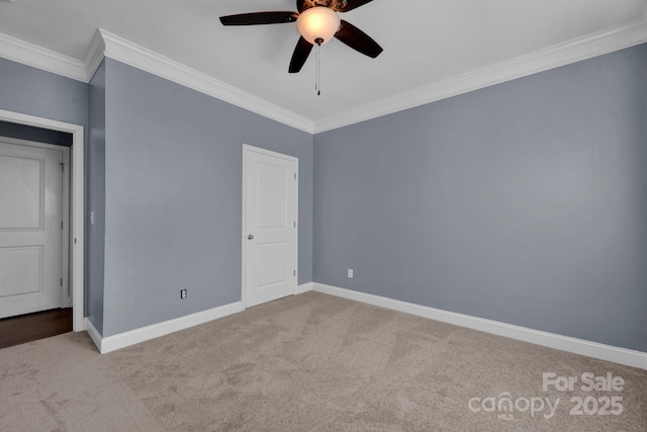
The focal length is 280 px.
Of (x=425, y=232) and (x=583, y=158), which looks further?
(x=425, y=232)

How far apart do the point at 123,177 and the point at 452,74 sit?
3.52 meters

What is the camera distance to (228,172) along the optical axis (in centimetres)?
349

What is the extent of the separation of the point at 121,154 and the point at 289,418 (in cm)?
260

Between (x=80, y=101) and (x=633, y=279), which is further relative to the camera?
(x=80, y=101)

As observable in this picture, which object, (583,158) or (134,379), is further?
(583,158)

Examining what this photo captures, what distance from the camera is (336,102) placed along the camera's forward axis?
3.89 meters

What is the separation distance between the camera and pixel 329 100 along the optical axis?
382 cm

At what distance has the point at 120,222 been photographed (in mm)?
2609

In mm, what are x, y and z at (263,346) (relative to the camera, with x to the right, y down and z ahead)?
(-555, 1203, 2617)

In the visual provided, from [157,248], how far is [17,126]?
2.41m

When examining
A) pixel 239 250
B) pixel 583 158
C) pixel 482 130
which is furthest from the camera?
pixel 239 250

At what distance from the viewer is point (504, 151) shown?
9.53 ft

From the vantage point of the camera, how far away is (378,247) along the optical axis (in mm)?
3881

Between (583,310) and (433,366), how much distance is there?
4.86 ft

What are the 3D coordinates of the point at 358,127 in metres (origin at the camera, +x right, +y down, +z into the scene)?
(0.51, -1.27, 4.11)

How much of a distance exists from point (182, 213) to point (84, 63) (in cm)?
177

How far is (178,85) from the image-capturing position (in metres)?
3.03

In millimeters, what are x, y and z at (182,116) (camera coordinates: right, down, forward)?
(-1521, -1068, 3061)

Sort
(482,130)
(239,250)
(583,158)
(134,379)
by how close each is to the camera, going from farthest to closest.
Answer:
(239,250), (482,130), (583,158), (134,379)

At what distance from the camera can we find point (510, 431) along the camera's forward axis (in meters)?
1.62

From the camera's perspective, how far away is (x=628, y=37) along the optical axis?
233cm

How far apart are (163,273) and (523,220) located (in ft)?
11.9
